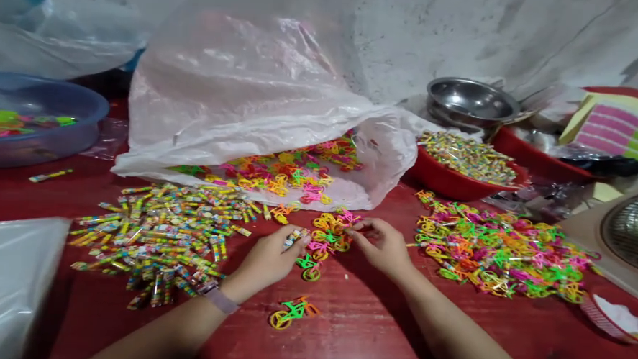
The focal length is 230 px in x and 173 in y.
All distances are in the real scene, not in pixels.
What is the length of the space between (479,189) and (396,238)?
1.448 feet

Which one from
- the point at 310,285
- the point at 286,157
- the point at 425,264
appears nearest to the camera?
the point at 310,285

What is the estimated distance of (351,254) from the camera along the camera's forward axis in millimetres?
460

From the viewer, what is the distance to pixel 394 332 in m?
0.322

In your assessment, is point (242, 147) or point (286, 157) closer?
point (242, 147)

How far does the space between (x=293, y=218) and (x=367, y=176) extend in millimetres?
311

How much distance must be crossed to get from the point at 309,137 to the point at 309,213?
22.4cm

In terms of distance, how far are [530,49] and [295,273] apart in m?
1.418

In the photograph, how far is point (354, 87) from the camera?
109.2cm

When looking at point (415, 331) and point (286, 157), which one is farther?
point (286, 157)

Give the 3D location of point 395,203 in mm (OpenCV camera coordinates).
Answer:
(212, 90, 616)

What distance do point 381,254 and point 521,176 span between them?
66.0 centimetres

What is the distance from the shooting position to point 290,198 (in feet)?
1.803

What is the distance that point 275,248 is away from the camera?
0.976ft

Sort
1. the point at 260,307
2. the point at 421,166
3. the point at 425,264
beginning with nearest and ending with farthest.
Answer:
the point at 260,307 → the point at 425,264 → the point at 421,166

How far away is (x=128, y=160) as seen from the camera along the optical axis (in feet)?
1.332

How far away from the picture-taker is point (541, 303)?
0.433 m

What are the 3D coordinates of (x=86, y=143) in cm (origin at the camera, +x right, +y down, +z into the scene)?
(-53.9, -10.9, 54.1)

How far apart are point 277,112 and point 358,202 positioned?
13.12 inches

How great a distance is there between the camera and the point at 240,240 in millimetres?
410

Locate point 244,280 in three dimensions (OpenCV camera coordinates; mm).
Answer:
(-93, 166, 260)

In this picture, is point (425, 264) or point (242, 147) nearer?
point (242, 147)

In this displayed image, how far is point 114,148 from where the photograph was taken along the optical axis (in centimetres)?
54.6
